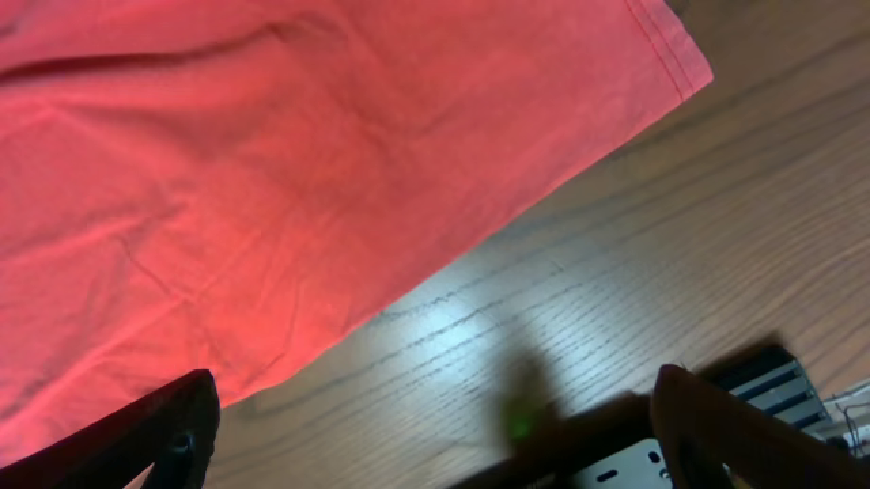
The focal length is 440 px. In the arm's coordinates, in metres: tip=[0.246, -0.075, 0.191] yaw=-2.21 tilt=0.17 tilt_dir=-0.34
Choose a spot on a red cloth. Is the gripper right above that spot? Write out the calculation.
Red cloth: at (267, 151)
Where the gripper would land: (449, 215)
Offset right in the image: about -0.119 m
Offset up in the image: about 0.041 m
Image right, in the arm's axes = (cos(yaw), sin(yaw)) = (cos(-2.21), sin(-2.21)) = (-0.597, -0.803)
Image up, in the arm's axes = (-sin(yaw), cos(yaw)) = (0.803, -0.597)
Move = offset right * image right + offset up * image up = -0.119 * (-0.597, -0.803) + 0.041 * (0.803, -0.597) = (0.104, 0.071) m
Goal = tip + move = (0.246, -0.075) + (0.104, 0.071) = (0.350, -0.004) m
Length of the move = sqrt(0.104^2 + 0.071^2) = 0.126 m
Lined up (within 0.02 m)? 0.126 >= 0.02, so no
